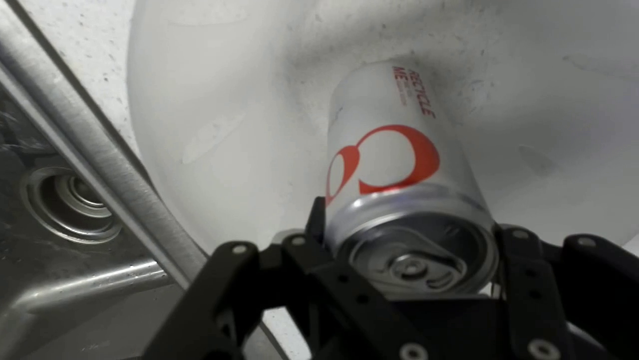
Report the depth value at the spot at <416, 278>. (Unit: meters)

0.132 m

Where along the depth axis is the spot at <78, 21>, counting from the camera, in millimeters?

193 mm

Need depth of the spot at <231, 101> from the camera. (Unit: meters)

0.205 m

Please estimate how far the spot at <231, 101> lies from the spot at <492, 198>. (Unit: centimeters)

18.1 cm

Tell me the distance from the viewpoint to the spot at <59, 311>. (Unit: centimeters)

48.4 cm

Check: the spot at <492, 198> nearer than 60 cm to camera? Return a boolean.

True

